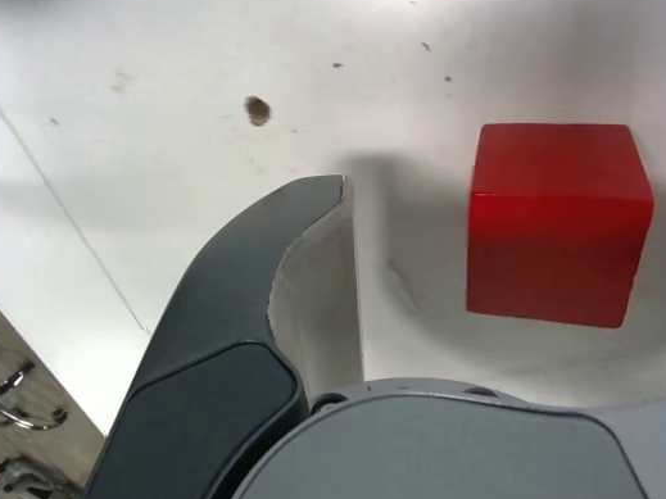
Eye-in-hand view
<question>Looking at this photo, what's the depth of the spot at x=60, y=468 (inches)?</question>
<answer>105.5 in, roughly.</answer>
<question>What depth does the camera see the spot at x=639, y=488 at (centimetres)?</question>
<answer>Approximately 5.0 cm.</answer>
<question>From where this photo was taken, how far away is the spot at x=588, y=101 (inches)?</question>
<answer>Maybe 5.3 in.</answer>
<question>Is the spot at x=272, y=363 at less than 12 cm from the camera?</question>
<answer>Yes.</answer>
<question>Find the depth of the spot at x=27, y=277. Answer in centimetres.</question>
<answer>28.0 cm from the camera.</answer>
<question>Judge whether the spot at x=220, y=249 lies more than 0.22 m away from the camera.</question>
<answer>No.</answer>
